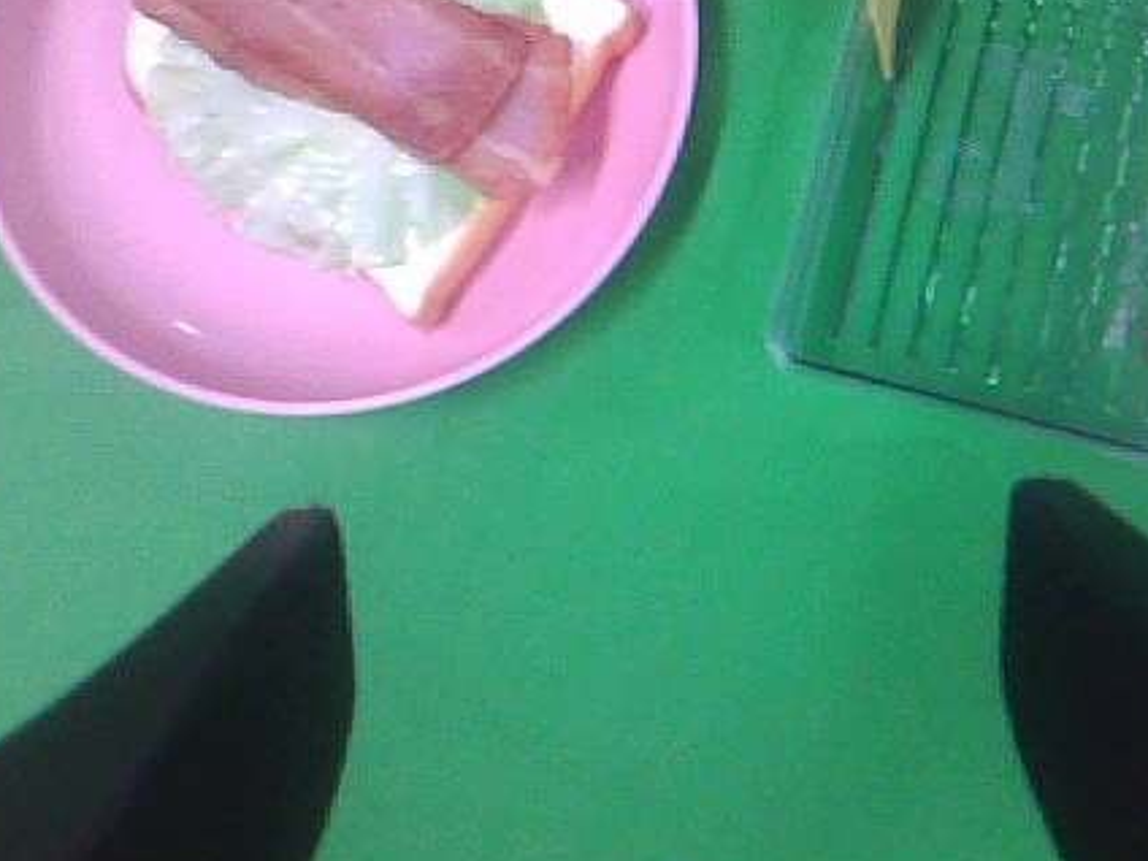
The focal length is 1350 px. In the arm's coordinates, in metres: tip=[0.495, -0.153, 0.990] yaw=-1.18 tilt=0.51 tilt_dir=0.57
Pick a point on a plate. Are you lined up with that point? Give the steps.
Plate: pixel (117, 245)
Spot straight below the gripper: (724, 472)
Gap right in the picture ≈ -0.174 m
Gap up in the picture ≈ 0.063 m
Picture right, in the arm's axes = (cos(yaw), sin(yaw)) = (cos(-1.18), sin(-1.18)) = (0.381, -0.925)
Picture up, in the arm's axes = (-sin(yaw), cos(yaw)) = (0.925, 0.381)
Move = gap right × picture right + gap up × picture up = -0.174 × (0.381, -0.925) + 0.063 × (0.925, 0.381) = (-0.008, 0.185) m
Target = tip + move = (0.495, -0.153) + (-0.008, 0.185) = (0.487, 0.032) m
Distance to move = √((-0.008)² + 0.185²) = 0.185 m
Lined up (within 0.02 m)? 0.185 ≥ 0.02, so no
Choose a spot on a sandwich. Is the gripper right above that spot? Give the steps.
Sandwich: pixel (364, 63)
Spot straight below the gripper: (724, 472)
Gap right in the picture ≈ -0.100 m
Gap up in the picture ≈ 0.112 m
Picture right, in the arm's axes = (cos(yaw), sin(yaw)) = (cos(-1.18), sin(-1.18)) = (0.381, -0.925)
Picture up, in the arm's axes = (-sin(yaw), cos(yaw)) = (0.925, 0.381)
Move = gap right × picture right + gap up × picture up = -0.100 × (0.381, -0.925) + 0.112 × (0.925, 0.381) = (0.066, 0.135) m
Target = tip + move = (0.495, -0.153) + (0.066, 0.135) = (0.561, -0.018) m
Distance to move = √(0.066² + 0.135²) = 0.150 m
Lined up (within 0.02 m)? 0.150 ≥ 0.02, so no
